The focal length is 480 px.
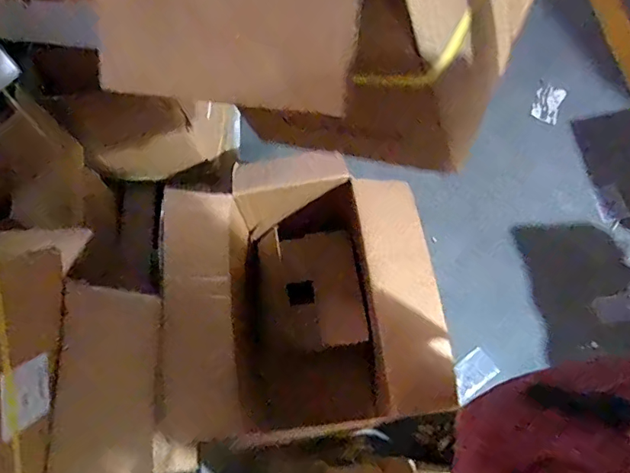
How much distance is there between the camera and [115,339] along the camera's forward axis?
0.72 m

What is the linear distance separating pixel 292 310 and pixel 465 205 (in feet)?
2.21

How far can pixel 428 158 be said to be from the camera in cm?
55.2

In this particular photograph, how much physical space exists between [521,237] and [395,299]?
2.145 ft

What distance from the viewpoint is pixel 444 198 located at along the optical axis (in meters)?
1.55

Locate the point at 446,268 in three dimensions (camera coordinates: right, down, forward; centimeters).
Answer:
(42.7, 10.3, 157.2)

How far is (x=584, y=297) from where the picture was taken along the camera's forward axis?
1.39 m

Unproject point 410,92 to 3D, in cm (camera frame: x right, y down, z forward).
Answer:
(9.5, -14.3, 48.1)

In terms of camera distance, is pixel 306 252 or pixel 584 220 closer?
pixel 306 252

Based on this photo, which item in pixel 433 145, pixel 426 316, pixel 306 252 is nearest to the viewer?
pixel 433 145

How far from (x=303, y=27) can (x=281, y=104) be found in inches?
2.36

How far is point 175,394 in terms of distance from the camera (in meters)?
0.97

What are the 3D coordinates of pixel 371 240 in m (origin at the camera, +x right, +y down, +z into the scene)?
(0.121, 0.009, 1.046)

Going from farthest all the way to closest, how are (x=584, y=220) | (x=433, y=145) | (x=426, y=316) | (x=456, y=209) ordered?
(x=456, y=209), (x=584, y=220), (x=426, y=316), (x=433, y=145)

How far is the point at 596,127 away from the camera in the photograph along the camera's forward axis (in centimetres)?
165.7

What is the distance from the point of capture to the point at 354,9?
321mm

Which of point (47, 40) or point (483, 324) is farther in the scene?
point (483, 324)

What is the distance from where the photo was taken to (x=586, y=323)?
139.1 centimetres

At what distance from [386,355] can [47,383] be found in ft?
2.12

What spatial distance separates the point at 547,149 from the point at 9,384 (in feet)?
5.00

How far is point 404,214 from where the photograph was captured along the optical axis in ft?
3.63

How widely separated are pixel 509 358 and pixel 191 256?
1053 mm

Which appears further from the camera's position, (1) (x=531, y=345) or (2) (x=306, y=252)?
(1) (x=531, y=345)
